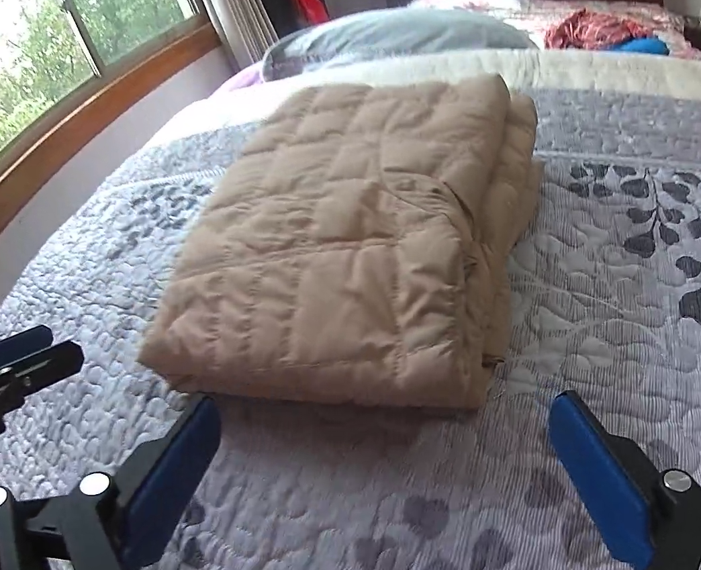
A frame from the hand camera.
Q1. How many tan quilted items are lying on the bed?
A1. Just one

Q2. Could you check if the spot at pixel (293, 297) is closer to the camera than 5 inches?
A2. no

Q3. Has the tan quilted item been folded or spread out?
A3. Folded

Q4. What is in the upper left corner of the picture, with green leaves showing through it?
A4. It is a window with a wooden frame.

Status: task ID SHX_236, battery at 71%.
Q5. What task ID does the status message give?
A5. SHX_236

